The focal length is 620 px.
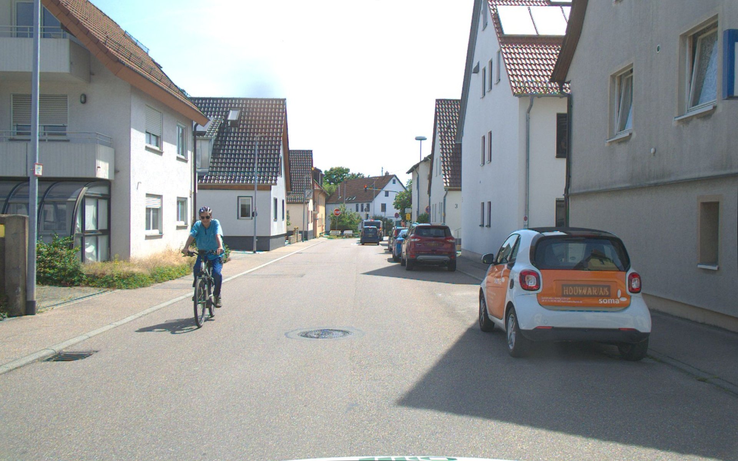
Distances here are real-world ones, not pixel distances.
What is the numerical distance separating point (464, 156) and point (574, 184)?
16713mm

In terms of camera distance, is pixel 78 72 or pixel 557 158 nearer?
pixel 78 72

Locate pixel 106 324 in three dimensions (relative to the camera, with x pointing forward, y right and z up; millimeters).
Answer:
(9797, -4236, -1468)

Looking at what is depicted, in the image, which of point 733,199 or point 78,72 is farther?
point 78,72

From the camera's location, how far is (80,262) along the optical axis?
1503 centimetres

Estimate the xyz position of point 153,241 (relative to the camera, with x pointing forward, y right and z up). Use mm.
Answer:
(20476, -7304, -452)

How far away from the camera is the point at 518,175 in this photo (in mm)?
20978

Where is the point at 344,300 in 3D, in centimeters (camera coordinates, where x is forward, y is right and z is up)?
(1275, -62, -146)

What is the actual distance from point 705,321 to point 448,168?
29019mm

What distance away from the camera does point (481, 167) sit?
27.4m

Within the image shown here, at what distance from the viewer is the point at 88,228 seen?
1697cm

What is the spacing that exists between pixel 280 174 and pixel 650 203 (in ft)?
111

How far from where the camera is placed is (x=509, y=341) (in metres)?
7.99

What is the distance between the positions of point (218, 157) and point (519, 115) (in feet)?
76.2

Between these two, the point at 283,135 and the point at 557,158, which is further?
the point at 283,135

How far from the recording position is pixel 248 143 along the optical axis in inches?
1562

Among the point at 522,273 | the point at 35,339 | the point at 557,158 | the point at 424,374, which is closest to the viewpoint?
the point at 424,374

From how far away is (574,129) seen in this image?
50.3 feet

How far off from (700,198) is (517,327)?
4.16 metres

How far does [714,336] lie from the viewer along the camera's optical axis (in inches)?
336

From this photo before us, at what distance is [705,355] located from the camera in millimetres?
7497

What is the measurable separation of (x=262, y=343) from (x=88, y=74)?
13.3 metres

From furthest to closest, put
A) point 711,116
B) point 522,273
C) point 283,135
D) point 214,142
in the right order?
point 283,135 > point 214,142 > point 711,116 > point 522,273
